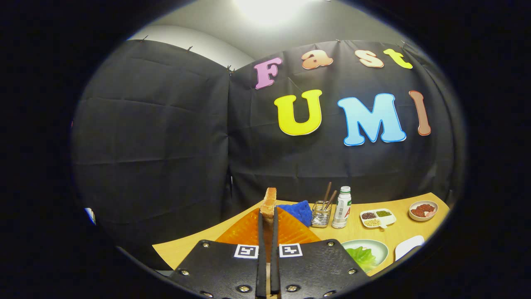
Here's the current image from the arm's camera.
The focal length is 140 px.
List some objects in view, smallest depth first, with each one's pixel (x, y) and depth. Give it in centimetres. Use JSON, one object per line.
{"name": "white bottle", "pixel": [342, 210], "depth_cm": 39.8}
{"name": "wire utensil holder", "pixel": [321, 214], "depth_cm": 46.0}
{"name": "blue cloth", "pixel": [301, 211], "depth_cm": 50.4}
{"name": "yellow letter", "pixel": [314, 59], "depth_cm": 67.7}
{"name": "yellow letter", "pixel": [287, 124], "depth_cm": 80.7}
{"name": "pink letter", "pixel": [264, 80], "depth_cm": 90.1}

